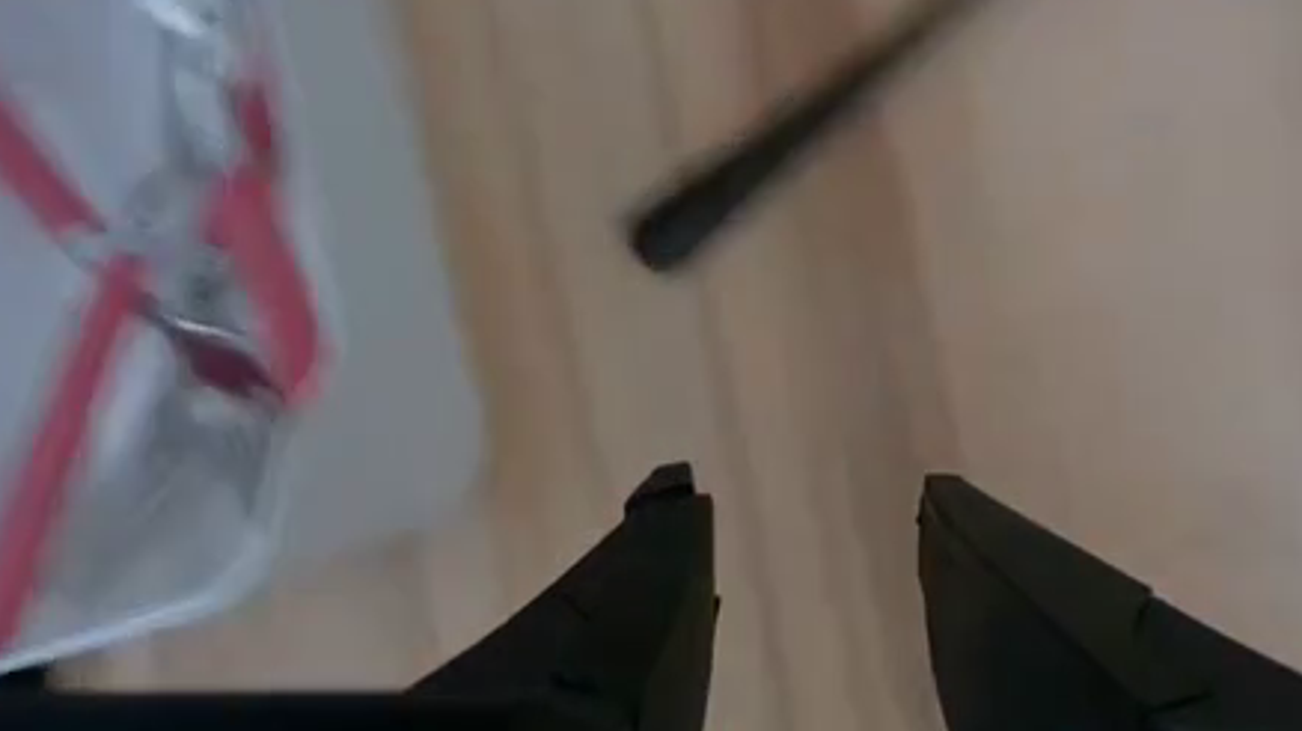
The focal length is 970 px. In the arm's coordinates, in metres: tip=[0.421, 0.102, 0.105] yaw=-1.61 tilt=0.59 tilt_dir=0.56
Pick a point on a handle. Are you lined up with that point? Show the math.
Handle: at (4, 586)
Where the gripper would land: (973, 508)
Offset right in the picture ≈ -0.196 m
Offset up in the picture ≈ -0.018 m
Picture right, in the arm's axes = (cos(yaw), sin(yaw)) = (cos(-1.61), sin(-1.61)) = (-0.039, -0.999)
Picture up, in the arm's axes = (-sin(yaw), cos(yaw)) = (0.999, -0.039)
Move = offset right × picture right + offset up × picture up = -0.196 × (-0.039, -0.999) + (-0.018) × (0.999, -0.039) = (-0.010, 0.197) m
Goal = tip + move = (0.421, 0.102) + (-0.010, 0.197) = (0.411, 0.299) m
Length of the move = √((-0.010)² + 0.197²) = 0.197 m
Lined up (within 0.02 m)? 0.197 ≥ 0.02, so no
